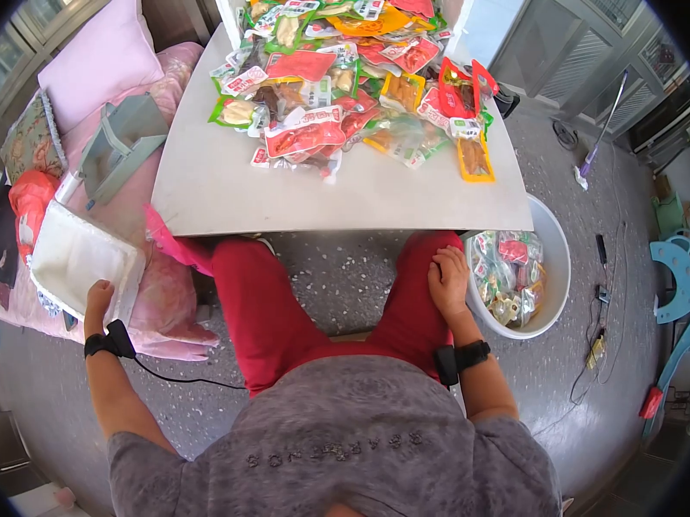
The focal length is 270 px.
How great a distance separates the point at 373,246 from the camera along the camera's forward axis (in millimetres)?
895

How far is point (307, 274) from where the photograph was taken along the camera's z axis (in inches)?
34.41

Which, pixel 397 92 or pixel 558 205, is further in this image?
pixel 558 205

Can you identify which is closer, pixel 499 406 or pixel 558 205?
pixel 499 406

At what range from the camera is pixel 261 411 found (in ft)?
0.78

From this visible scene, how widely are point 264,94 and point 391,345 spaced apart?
1.629 feet

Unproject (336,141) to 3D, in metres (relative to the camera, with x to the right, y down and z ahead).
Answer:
(-0.013, -0.199, 0.418)

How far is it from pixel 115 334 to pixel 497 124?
889 mm

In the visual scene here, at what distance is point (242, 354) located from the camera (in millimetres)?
424

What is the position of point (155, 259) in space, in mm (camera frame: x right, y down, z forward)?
(-438, 3, 498)

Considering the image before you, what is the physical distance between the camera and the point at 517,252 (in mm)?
788

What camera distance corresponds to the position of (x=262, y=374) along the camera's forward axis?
412 mm

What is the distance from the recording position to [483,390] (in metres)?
0.33

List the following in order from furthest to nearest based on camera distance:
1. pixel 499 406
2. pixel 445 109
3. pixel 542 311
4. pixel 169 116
1. pixel 542 311
2. pixel 169 116
3. pixel 445 109
4. pixel 499 406

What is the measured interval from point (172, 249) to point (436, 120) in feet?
1.86

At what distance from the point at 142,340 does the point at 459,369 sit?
640 millimetres

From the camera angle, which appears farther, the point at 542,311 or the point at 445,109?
the point at 542,311

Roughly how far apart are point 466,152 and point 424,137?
93mm

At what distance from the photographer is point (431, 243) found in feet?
1.55

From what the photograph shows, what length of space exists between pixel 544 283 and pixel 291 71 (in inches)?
41.72

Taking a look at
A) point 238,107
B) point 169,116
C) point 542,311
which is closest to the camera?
point 238,107

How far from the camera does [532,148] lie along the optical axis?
102.2cm

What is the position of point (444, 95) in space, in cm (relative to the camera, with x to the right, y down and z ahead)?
(20.6, -33.0, 43.3)
